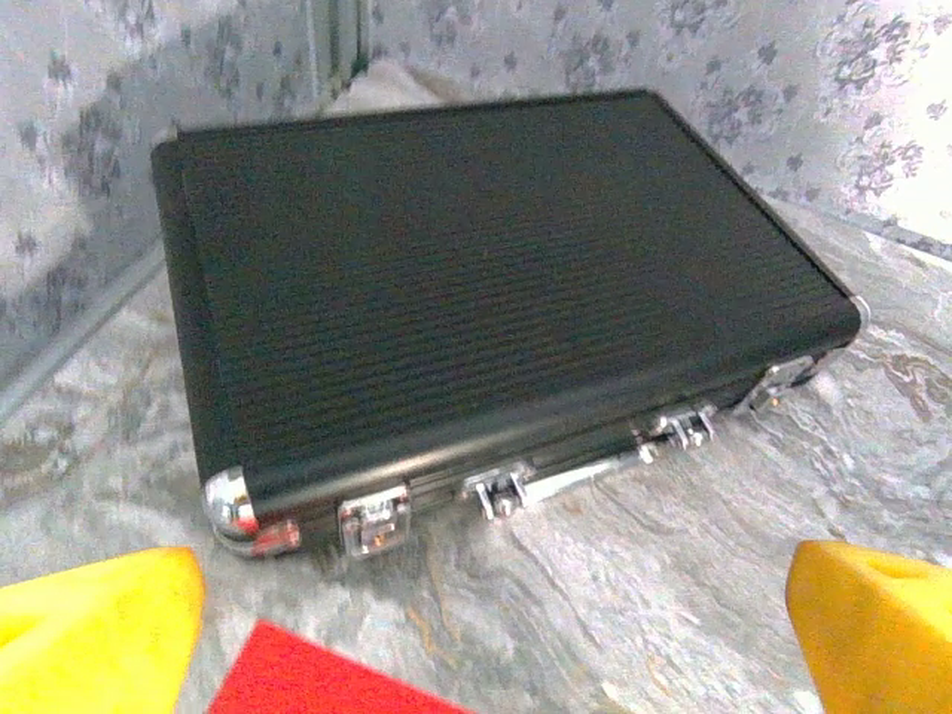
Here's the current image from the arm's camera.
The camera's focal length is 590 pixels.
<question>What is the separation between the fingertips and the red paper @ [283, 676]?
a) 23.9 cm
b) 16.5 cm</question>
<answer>b</answer>
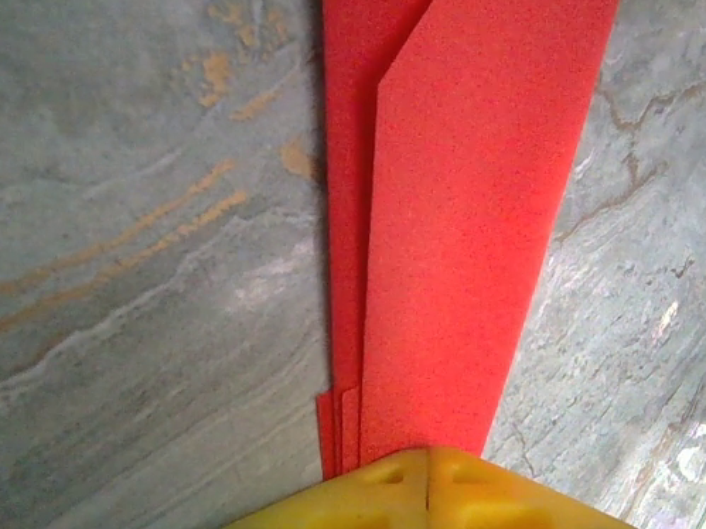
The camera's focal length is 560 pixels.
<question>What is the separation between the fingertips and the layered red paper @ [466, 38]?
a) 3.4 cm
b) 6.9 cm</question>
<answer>b</answer>
